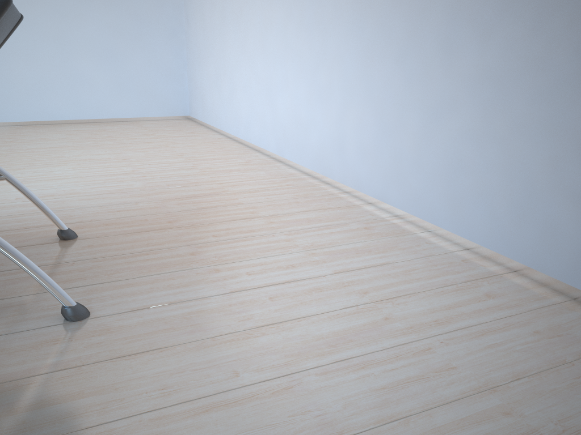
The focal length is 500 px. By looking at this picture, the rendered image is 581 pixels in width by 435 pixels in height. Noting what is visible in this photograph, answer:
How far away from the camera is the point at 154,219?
2469 millimetres

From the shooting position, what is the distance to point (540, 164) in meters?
1.76

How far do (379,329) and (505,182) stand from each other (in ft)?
2.74

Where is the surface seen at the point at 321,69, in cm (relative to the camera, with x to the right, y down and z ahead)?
(19, -92, 311)

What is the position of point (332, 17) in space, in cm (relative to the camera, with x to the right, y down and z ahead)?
(24, -116, 292)

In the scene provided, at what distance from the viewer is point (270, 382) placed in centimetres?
125

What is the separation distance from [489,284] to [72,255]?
1.60 m

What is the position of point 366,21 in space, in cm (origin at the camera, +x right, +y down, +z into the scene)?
(40, -102, 261)

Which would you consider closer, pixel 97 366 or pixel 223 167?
pixel 97 366

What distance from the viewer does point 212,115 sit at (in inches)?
212

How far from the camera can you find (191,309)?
1.60 metres

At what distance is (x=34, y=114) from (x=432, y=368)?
5604mm

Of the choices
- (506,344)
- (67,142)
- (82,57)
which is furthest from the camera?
(82,57)

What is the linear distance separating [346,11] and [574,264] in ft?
5.94

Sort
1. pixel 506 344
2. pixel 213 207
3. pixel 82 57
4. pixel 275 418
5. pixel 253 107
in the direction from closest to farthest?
1. pixel 275 418
2. pixel 506 344
3. pixel 213 207
4. pixel 253 107
5. pixel 82 57

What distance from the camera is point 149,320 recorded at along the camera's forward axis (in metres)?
1.53

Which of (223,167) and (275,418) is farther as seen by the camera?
(223,167)

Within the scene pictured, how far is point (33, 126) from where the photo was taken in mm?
5520

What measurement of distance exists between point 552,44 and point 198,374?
1.52 meters

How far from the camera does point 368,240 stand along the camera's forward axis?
223 centimetres

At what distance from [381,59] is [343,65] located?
1.24ft

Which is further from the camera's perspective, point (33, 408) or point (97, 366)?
point (97, 366)

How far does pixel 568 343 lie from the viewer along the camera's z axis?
1.44m
